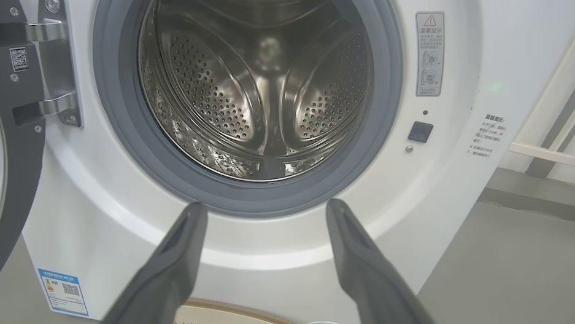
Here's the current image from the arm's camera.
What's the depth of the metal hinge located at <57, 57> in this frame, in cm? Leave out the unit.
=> 28.2
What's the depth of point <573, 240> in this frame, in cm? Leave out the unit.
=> 109.9
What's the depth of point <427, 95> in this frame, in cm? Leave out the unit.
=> 31.8
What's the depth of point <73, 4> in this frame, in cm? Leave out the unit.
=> 26.9
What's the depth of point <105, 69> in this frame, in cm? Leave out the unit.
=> 29.9
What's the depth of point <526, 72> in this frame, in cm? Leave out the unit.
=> 28.8
